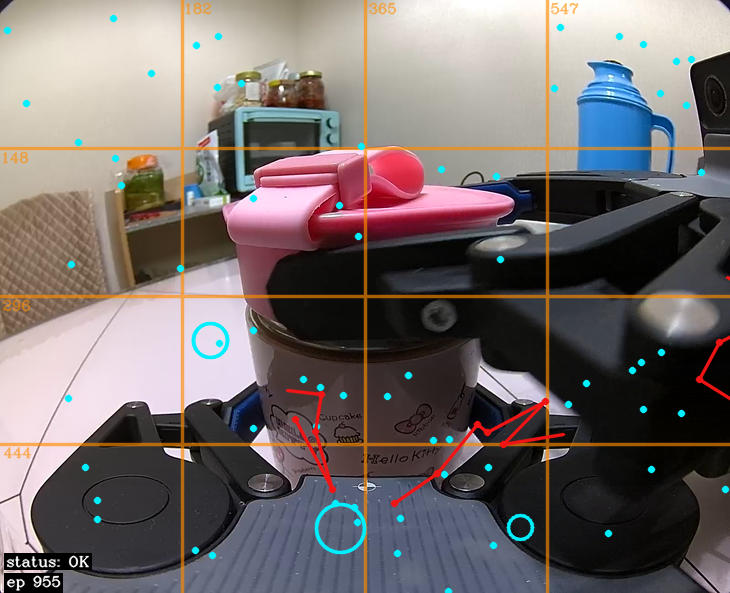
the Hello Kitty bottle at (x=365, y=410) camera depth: 82 mm.
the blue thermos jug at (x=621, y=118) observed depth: 321 mm.
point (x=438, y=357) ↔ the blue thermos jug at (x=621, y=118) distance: 484 mm.
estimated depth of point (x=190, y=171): 1073 mm.
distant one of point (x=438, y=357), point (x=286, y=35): Point (x=286, y=35).
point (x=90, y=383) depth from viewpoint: 219 mm.
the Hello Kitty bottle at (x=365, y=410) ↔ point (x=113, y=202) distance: 966 mm.
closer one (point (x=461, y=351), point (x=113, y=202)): Point (x=461, y=351).
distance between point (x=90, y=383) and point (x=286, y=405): 260 mm.
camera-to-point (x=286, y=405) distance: 90 mm.
